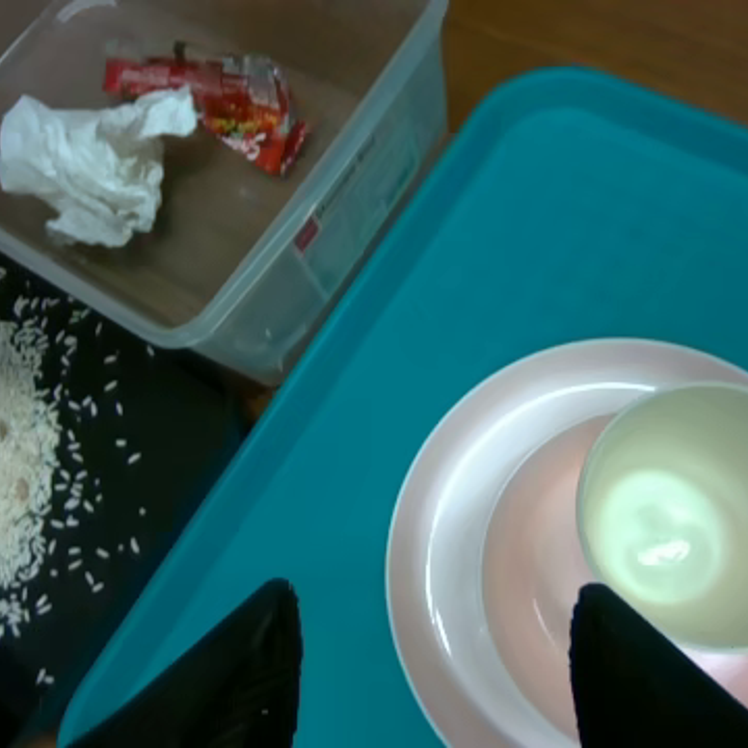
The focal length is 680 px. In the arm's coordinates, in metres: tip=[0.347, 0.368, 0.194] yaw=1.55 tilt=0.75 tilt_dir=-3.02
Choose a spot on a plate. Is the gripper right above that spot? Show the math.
Plate: at (476, 651)
Where the gripper would land: (494, 599)
Offset right in the image ≈ -0.008 m
Offset up in the image ≈ -0.020 m
Image right, in the arm's axes = (cos(yaw), sin(yaw)) = (cos(1.55), sin(1.55)) = (0.021, 1.000)
Image up, in the arm's axes = (-sin(yaw), cos(yaw)) = (-1.000, 0.021)
Move = offset right × image right + offset up × image up = -0.008 × (0.021, 1.000) + (-0.020) × (-1.000, 0.021) = (0.020, -0.008) m
New position = tip + move = (0.347, 0.368) + (0.020, -0.008) = (0.367, 0.360) m
Distance to move = √(0.020² + (-0.008)²) = 0.022 m
Lined up (within 0.02 m)? 0.022 ≥ 0.02, so no
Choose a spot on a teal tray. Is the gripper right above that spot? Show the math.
Teal tray: at (611, 219)
Where the gripper would land: (494, 599)
Offset right in the image ≈ 0.060 m
Offset up in the image ≈ 0.176 m
Image right, in the arm's axes = (cos(yaw), sin(yaw)) = (cos(1.55), sin(1.55)) = (0.021, 1.000)
Image up, in the arm's axes = (-sin(yaw), cos(yaw)) = (-1.000, 0.021)
Move = offset right × image right + offset up × image up = 0.060 × (0.021, 1.000) + 0.176 × (-1.000, 0.021) = (-0.175, 0.064) m
New position = tip + move = (0.347, 0.368) + (-0.175, 0.064) = (0.172, 0.432) m
Distance to move = √((-0.175)² + 0.064²) = 0.186 m
Lined up (within 0.02 m)? 0.186 ≥ 0.02, so no
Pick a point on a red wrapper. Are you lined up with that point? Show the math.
Red wrapper: at (237, 82)
Where the gripper would land: (494, 599)
Offset right in the image ≈ -0.126 m
Offset up in the image ≈ 0.253 m
Image right, in the arm's axes = (cos(yaw), sin(yaw)) = (cos(1.55), sin(1.55)) = (0.021, 1.000)
Image up, in the arm's axes = (-sin(yaw), cos(yaw)) = (-1.000, 0.021)
Move = offset right × image right + offset up × image up = -0.126 × (0.021, 1.000) + 0.253 × (-1.000, 0.021) = (-0.256, -0.121) m
New position = tip + move = (0.347, 0.368) + (-0.256, -0.121) = (0.091, 0.247) m
Distance to move = √((-0.256)² + (-0.121)²) = 0.283 m
Lined up (within 0.02 m)? 0.283 ≥ 0.02, so no
